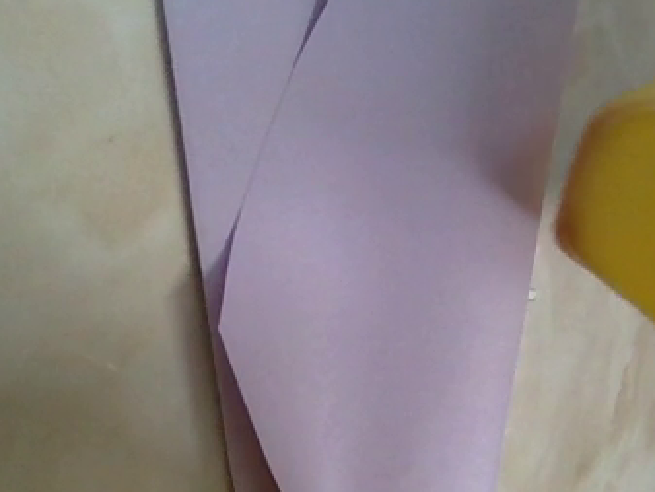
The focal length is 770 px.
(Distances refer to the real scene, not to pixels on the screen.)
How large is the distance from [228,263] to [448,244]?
0.03 metres

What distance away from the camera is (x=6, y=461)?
0.200 ft

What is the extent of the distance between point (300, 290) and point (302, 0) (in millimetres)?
30

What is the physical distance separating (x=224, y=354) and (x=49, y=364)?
0.02 meters

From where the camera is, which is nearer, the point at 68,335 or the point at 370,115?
the point at 68,335

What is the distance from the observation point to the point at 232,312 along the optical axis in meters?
0.08

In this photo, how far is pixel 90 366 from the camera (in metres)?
0.07

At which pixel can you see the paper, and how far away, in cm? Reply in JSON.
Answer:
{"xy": [381, 267], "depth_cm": 9.0}

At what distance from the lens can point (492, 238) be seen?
0.10 m

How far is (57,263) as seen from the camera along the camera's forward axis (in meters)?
0.06

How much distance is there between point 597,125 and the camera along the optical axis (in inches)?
2.97

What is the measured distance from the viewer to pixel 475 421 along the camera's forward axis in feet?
0.34

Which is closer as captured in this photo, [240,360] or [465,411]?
[240,360]

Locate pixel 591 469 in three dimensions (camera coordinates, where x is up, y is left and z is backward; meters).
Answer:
(-0.053, -0.063, -0.177)

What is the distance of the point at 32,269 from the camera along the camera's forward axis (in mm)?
62

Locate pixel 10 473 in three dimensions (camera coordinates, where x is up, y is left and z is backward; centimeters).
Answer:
(-1.9, 2.6, -6.1)
